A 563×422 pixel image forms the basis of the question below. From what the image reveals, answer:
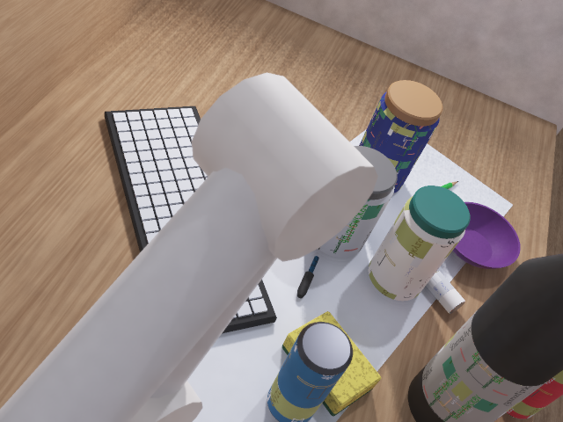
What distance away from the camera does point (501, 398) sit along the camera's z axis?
1.900 feet

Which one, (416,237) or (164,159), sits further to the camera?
(164,159)

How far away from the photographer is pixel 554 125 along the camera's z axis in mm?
1109

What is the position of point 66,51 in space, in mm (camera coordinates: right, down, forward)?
(-301, -223, 859)

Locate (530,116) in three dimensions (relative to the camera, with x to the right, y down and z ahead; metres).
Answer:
(0.450, -0.170, 1.108)

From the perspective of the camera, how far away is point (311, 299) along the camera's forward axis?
747mm

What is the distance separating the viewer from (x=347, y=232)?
0.750 metres

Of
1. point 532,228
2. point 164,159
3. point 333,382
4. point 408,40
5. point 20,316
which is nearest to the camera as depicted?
point 333,382

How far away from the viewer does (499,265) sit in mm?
811

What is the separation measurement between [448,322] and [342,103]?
1.332 feet

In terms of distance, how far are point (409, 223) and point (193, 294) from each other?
1.353 feet

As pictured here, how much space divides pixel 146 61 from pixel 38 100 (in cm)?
18.6

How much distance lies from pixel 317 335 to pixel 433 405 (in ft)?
0.580

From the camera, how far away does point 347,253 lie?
78.7 cm

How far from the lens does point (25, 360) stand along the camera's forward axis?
621 millimetres

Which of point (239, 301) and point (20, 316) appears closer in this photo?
point (239, 301)

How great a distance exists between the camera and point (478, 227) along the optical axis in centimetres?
88.3
